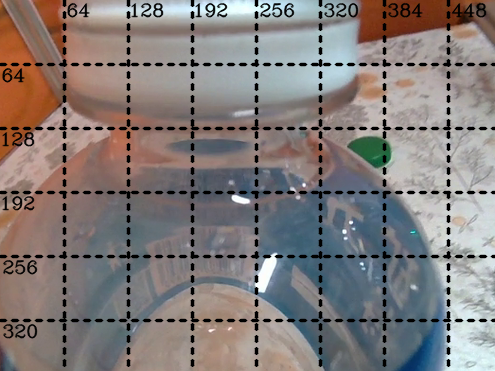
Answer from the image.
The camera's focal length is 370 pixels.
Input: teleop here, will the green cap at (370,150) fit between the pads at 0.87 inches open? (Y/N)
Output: N
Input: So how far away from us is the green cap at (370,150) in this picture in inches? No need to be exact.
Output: about 13 inches
